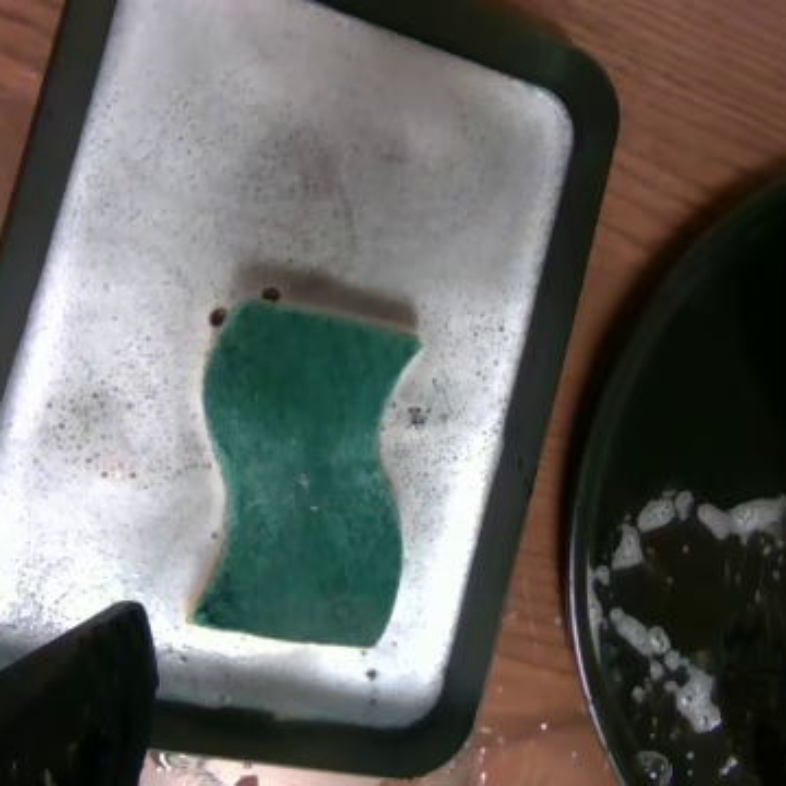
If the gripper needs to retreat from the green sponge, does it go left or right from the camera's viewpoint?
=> right
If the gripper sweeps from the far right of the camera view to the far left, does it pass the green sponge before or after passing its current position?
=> after
